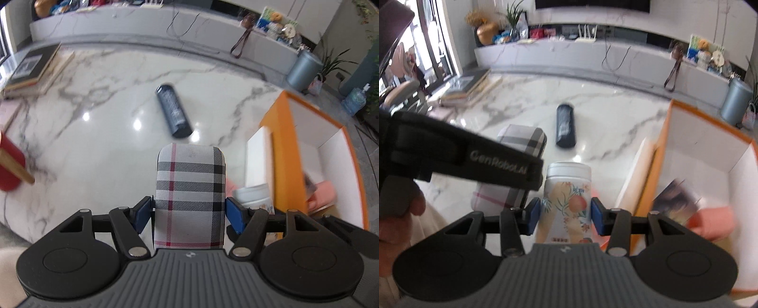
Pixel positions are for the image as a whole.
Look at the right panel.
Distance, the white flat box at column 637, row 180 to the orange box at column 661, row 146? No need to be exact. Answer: 6 centimetres
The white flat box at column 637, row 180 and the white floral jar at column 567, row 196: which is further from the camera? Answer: the white flat box
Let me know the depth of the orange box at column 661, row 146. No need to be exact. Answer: 21 centimetres
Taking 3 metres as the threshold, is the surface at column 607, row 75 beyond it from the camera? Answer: nope
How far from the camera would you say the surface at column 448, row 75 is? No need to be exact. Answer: 215 centimetres
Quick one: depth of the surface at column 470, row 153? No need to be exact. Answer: 6 centimetres
